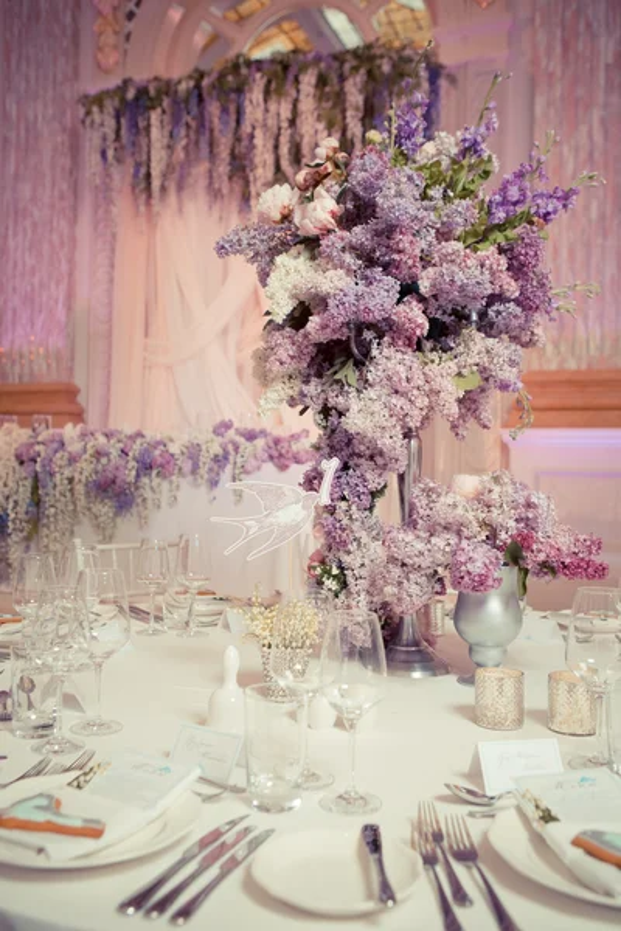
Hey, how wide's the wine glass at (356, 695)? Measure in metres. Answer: Just about 0.066 m.
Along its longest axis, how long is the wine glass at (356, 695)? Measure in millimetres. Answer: Roughly 227 mm at its longest.
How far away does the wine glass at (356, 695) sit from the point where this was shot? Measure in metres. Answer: 1.569 m from the camera.
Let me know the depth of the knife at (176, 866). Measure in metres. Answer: 1.371 m or so.
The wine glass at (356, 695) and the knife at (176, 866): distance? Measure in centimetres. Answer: Estimated: 30.0 cm.
